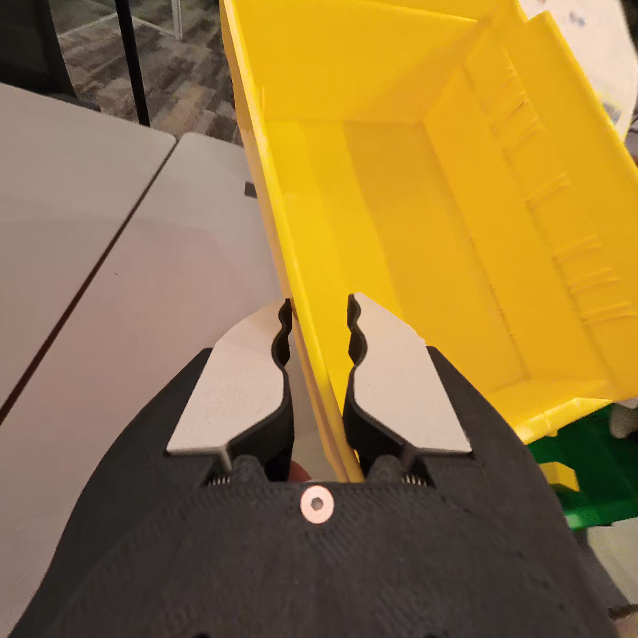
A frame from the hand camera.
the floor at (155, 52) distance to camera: 248.6cm
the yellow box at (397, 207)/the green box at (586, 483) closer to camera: the yellow box
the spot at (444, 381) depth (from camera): 7.9cm
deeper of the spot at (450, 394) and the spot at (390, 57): the spot at (390, 57)
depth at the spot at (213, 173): 51.0cm
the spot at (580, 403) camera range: 16.6cm
